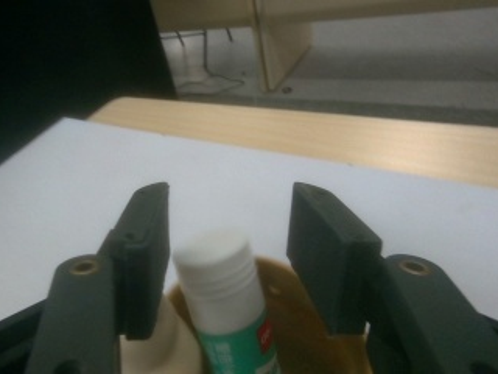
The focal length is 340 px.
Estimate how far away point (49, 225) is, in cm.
31.3
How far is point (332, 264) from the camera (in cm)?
7.5
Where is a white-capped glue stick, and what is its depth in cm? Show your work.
Pixel: (213, 261)
Edges: (192, 317), (261, 297)
Apparent size = sqrt((261 - 192)^2 + (317 - 297)^2) = 72 px
Physical size: about 2.4 cm
Depth = focal length * physical size / apparent size = 340 * 2.4 / 72 = 11.3 cm
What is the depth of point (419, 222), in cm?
21.4
